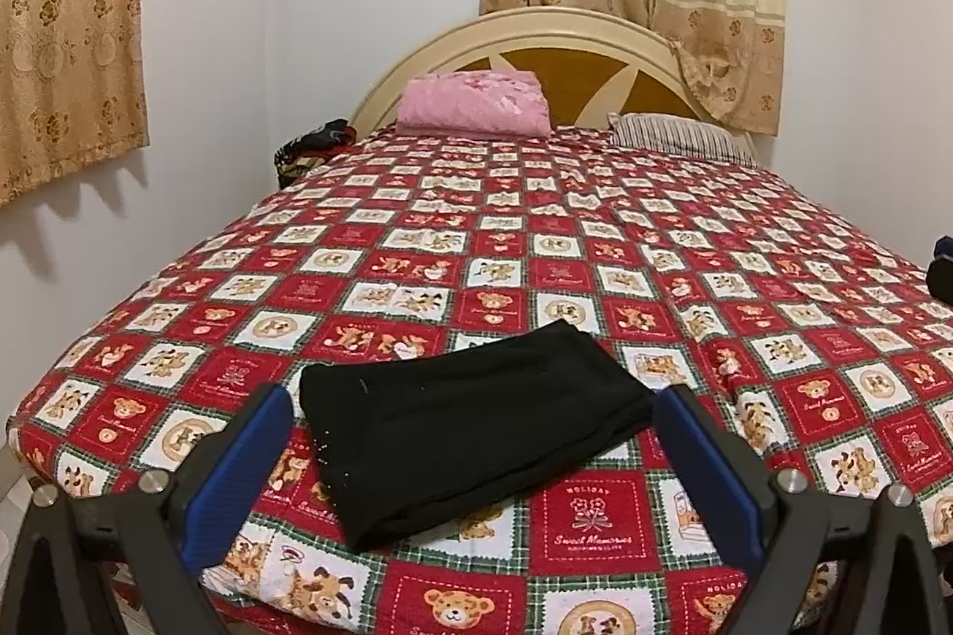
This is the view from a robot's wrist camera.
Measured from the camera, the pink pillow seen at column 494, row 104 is 5 feet away.
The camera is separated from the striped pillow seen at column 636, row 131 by 5 feet.
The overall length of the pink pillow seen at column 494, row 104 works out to 2 feet.
